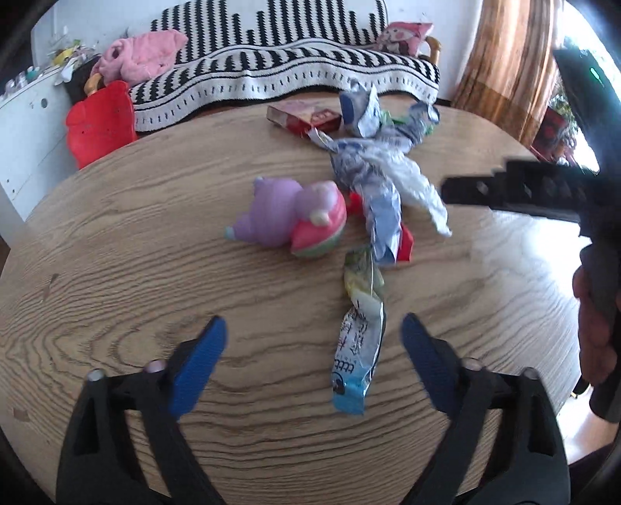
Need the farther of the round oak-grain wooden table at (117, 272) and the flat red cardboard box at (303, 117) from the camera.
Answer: flat red cardboard box
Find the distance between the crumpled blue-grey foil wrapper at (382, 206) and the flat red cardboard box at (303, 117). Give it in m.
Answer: 0.176
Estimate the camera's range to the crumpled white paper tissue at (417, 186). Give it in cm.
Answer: 17.5
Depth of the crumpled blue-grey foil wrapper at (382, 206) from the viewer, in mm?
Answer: 157
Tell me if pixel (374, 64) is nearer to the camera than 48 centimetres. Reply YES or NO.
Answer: NO
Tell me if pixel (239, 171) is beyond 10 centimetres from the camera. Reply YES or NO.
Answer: YES
